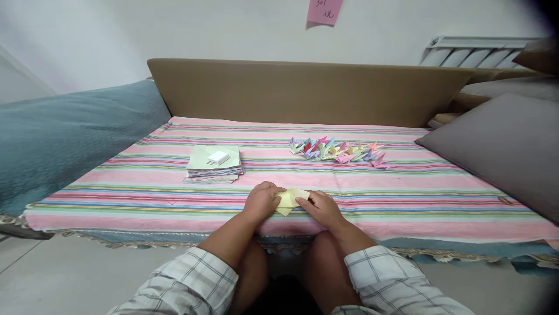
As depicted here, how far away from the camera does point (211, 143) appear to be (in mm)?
590

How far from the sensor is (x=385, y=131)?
0.74 meters

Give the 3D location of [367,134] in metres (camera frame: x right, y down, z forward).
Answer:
(0.474, -0.156, 0.705)

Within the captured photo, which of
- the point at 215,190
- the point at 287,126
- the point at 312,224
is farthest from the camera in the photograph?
the point at 287,126

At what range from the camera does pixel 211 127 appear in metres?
0.69

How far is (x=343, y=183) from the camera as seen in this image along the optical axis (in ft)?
1.42

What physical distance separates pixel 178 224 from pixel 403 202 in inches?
22.85

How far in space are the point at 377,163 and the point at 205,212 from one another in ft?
1.84

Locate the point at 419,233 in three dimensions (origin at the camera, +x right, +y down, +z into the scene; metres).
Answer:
(0.349, 0.240, 0.336)

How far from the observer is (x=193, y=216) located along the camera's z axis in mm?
335

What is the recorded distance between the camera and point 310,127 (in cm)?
73.1

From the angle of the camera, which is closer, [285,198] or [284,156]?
[285,198]

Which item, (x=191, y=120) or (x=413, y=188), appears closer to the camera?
(x=413, y=188)

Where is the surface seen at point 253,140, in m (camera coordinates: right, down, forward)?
(-0.093, -0.108, 0.631)

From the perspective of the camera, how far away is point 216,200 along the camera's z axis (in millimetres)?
360

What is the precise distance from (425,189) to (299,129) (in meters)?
0.55

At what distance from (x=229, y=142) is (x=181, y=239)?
1.553 feet

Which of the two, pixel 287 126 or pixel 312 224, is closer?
pixel 312 224

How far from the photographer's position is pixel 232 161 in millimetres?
407

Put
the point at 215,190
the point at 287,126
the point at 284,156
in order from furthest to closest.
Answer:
1. the point at 287,126
2. the point at 284,156
3. the point at 215,190

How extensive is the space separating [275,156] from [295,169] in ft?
0.37

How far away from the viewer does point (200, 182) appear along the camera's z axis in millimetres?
398

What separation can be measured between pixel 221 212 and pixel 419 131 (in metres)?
1.11
